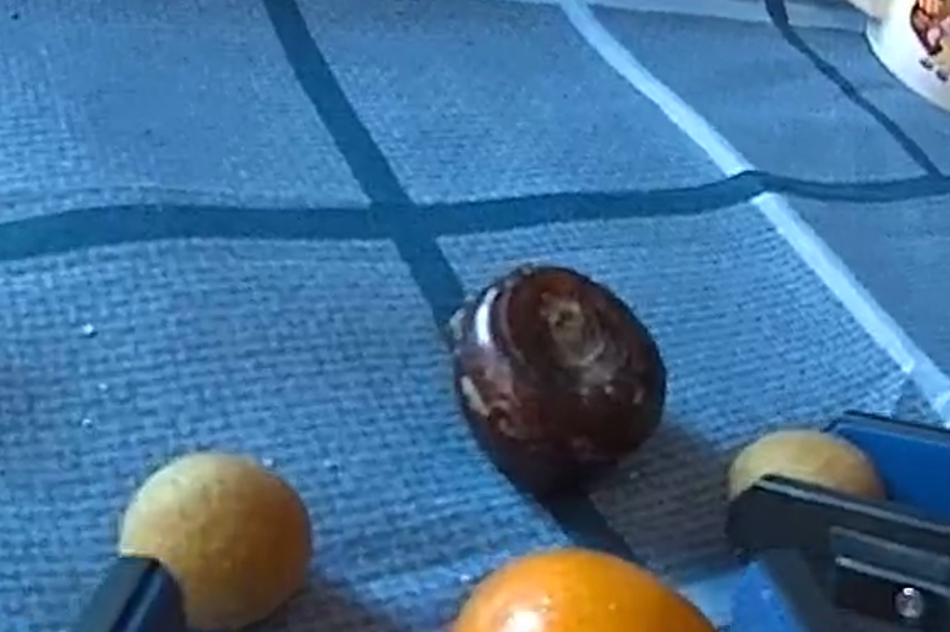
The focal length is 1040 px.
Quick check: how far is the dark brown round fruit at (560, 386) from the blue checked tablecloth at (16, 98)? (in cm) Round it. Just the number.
13
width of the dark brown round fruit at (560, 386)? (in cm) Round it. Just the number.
4
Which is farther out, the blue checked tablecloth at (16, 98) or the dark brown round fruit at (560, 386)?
blue checked tablecloth
